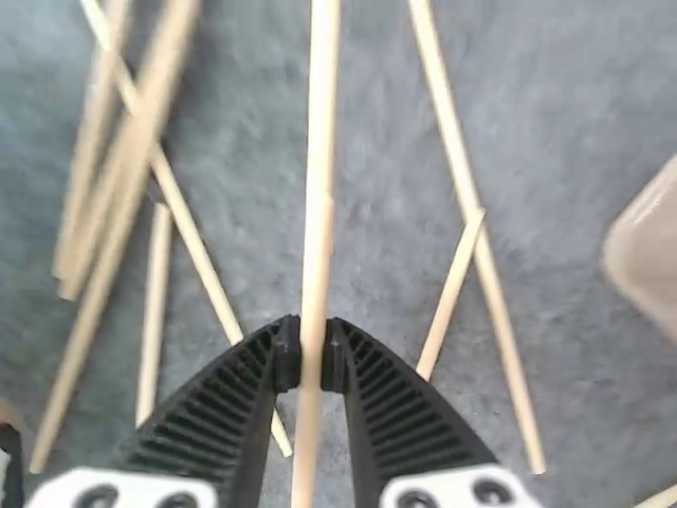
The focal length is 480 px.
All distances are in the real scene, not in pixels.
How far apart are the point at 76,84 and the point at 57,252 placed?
6.4 centimetres

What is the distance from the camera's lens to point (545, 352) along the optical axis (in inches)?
7.46

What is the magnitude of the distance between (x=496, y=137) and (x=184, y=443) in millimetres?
150

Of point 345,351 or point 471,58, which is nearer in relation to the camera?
point 345,351

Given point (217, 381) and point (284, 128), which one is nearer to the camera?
point (217, 381)

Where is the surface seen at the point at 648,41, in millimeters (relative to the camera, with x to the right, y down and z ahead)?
(111, -79, 177)

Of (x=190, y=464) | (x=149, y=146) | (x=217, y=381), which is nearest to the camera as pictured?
(x=190, y=464)

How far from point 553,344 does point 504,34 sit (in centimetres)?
12.0

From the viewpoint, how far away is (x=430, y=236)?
7.27 inches

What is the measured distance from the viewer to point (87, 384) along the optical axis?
191 mm

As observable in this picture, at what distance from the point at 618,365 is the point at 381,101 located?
5.48 inches

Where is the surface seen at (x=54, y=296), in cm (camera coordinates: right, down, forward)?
(-11.5, 1.6, 18.7)

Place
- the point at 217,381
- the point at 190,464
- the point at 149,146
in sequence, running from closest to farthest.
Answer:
the point at 190,464 < the point at 217,381 < the point at 149,146

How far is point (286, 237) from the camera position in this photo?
0.606 feet

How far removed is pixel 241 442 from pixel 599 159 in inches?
6.47

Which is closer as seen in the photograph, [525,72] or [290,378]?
[290,378]

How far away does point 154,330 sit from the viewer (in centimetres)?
18.6

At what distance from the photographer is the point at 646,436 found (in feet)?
0.63

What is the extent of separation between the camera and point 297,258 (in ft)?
0.61

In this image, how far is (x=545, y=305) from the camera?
0.615 feet

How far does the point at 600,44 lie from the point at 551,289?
0.09m

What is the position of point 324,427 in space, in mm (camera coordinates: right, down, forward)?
(-10, 69, 192)

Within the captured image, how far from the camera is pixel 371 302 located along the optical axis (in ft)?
0.61
